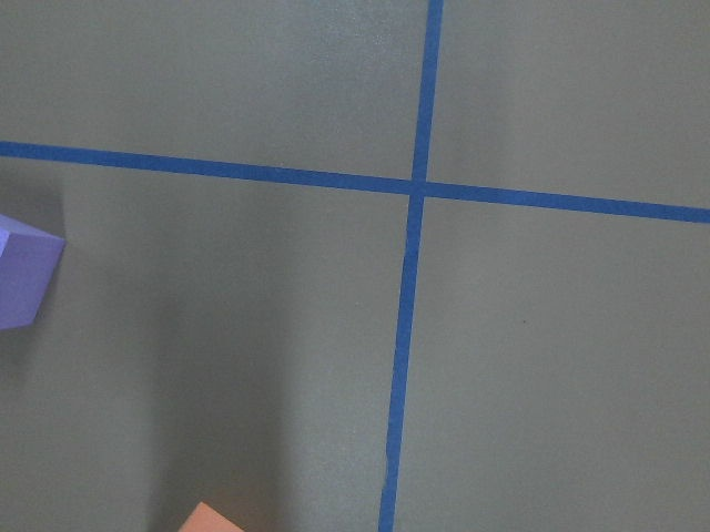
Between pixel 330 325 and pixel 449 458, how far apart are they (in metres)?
0.12

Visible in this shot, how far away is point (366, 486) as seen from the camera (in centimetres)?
34.6

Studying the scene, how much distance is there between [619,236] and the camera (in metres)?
0.35

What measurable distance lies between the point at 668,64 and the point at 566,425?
25.8 cm

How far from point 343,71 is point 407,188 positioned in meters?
0.09

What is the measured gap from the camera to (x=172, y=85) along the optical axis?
341 mm

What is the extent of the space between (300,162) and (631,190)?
0.23 m

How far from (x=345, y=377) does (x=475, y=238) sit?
0.13 metres

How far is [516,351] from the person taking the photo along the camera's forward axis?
34.9 centimetres

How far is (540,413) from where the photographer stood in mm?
350

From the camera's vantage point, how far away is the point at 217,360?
0.34 meters

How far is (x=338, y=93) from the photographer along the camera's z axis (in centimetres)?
34.5

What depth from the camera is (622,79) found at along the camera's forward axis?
35.0cm

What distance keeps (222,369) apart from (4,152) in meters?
0.20

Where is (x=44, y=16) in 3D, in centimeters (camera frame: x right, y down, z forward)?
(-20.7, -16.5, 33.9)

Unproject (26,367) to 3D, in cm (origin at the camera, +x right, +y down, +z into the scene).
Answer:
(-21.9, 6.9, 33.9)

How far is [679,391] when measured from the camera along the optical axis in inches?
13.89

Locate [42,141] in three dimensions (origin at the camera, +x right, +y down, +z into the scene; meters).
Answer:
(-0.208, -0.082, 0.339)
